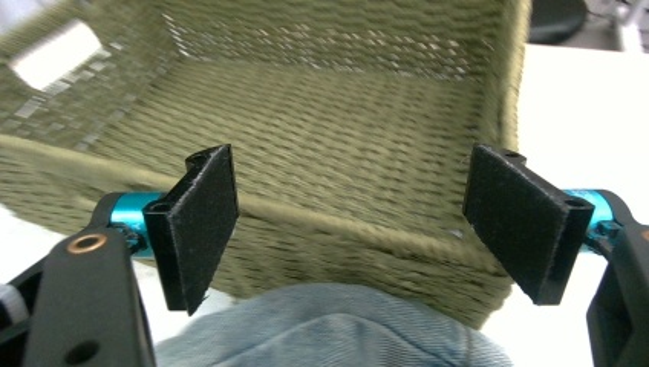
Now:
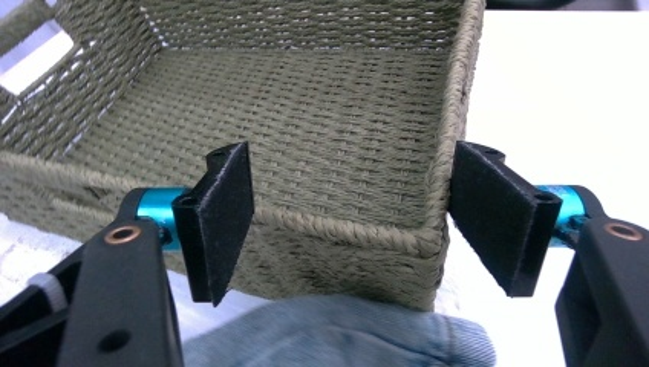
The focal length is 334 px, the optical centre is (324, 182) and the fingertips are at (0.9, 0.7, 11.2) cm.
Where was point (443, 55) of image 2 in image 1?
[464, 85]
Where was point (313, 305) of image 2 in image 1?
[328, 291]
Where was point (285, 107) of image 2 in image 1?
[306, 123]
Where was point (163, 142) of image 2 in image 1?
[180, 148]
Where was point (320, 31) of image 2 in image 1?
[344, 52]
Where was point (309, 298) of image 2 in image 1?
[325, 285]
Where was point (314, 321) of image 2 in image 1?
[329, 308]
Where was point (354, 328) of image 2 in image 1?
[368, 318]
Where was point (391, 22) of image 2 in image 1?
[415, 49]
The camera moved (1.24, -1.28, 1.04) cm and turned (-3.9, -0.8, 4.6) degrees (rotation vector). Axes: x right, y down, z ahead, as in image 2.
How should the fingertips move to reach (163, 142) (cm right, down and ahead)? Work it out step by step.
Match in image 1: (180, 148)
Lens distortion: small
Corrected for the turn = (180, 148) rotated by (3.9, 0.8, -4.6) degrees = (181, 137)
Disparity in x = 181 - 163 = 18 px
Pixels from centre = 181 - 324 = -143 px
Depth = (focal length · move right - pixels from centre · move ahead) / disparity = (334 · 1.24 - (-143) · 1.04) / 18 = (414.16 - (-148.72)) / 18 = 562.88 / 18 = 31.3 cm
Right of the camera = (x - centre x) · depth / focal length = (163 - 324) · 31.3 / 334 = -15.1 cm
Down from the camera = (y - centre y) · depth / focal length = (142 - 182) · 31.3 / 334 = -3.7 cm
From the fingertips = (right, down, depth) - fingertips = (-15.1, -3.7, 31.3) - (0.9, 0.7, 11.2) = (-16.0, -4.4, 20.1) cm
Between the fingers? no
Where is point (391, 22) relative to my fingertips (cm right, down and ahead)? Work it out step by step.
Match in image 1: (415, 49)
Lens distortion: small, but the shift is too small to rely on once the turn is undone
Depth by eye ≈ 30.6 cm
Right of the camera ≈ 6.2 cm
Down from the camera ≈ -14.9 cm
From the fingertips = (right, down, depth) - fingertips = (6.2, -14.9, 30.6) - (0.9, 0.7, 11.2) = (5.3, -15.6, 19.4) cm
Between the fingers? no
